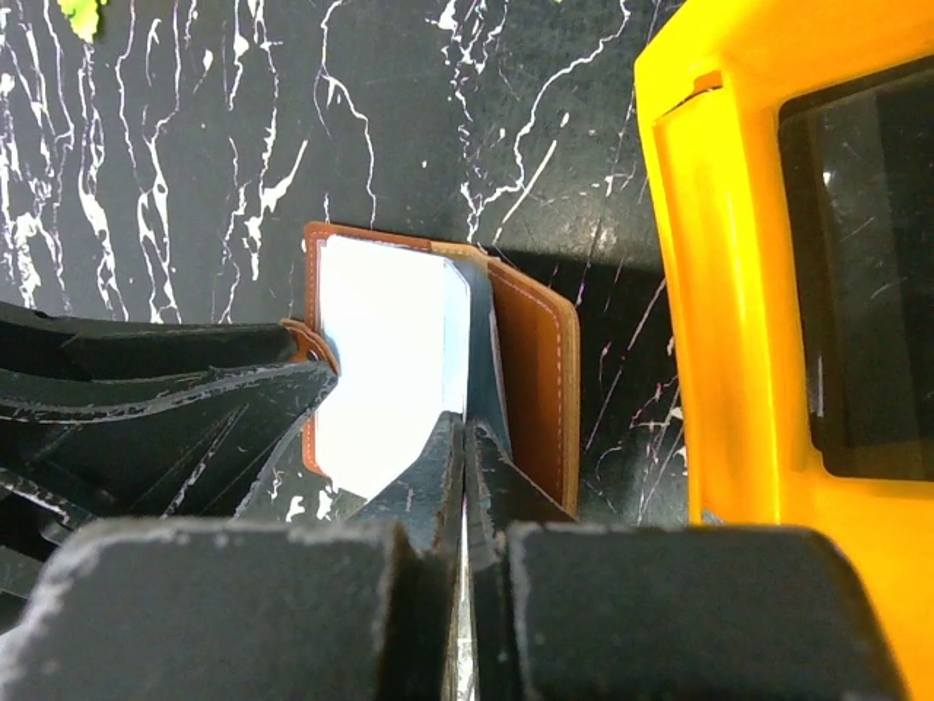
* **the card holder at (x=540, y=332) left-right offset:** Right 2 centimetres
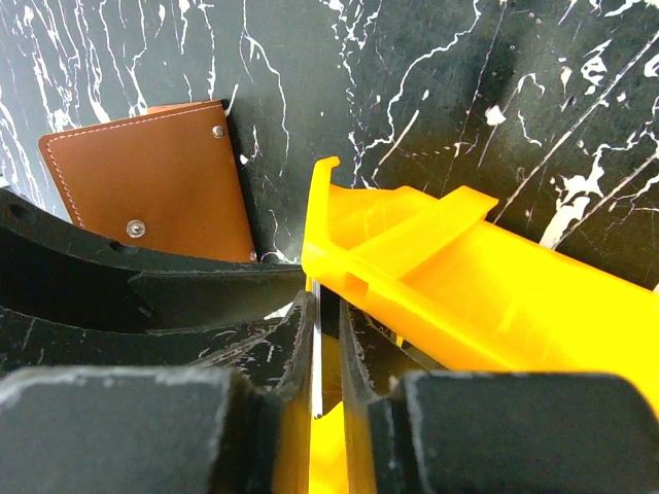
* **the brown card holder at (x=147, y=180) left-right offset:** Left 9 centimetres
